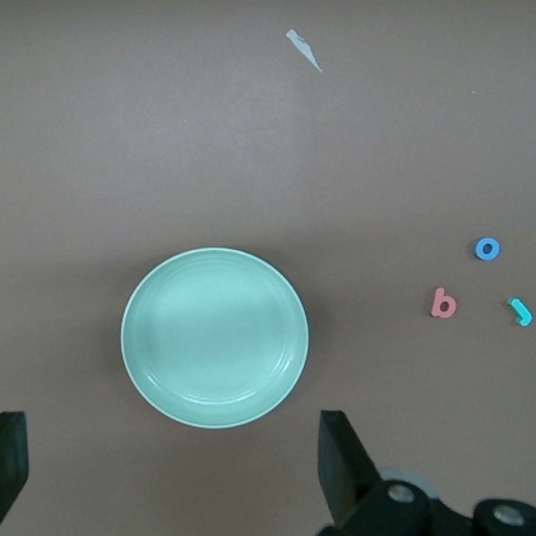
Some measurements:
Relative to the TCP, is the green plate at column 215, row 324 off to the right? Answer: yes
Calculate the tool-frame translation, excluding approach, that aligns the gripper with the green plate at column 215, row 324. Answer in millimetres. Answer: right by 20 millimetres, down by 68 millimetres
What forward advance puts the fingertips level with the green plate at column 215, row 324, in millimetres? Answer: about 372 millimetres
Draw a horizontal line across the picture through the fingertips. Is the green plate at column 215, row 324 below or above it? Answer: above
